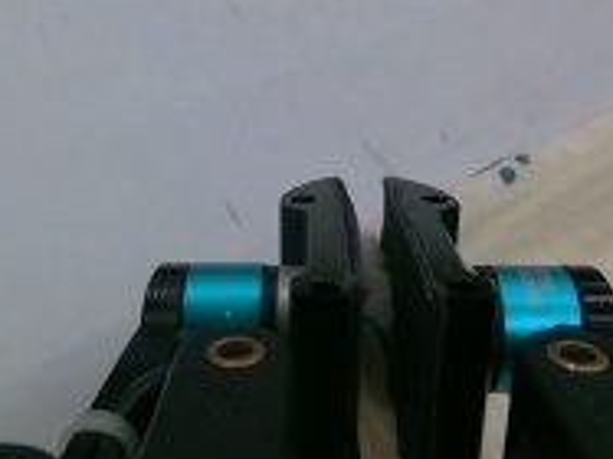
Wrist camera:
Given pixel (257, 113) and pixel (526, 431), the farther one from the lens is pixel (257, 113).
Of pixel (24, 218) and pixel (149, 21), the lower depth value goes to pixel (24, 218).
From the lens, pixel (263, 93) is about 0.192 metres away.
Looking at pixel (73, 296) and pixel (158, 293), the camera sits closer to pixel (158, 293).
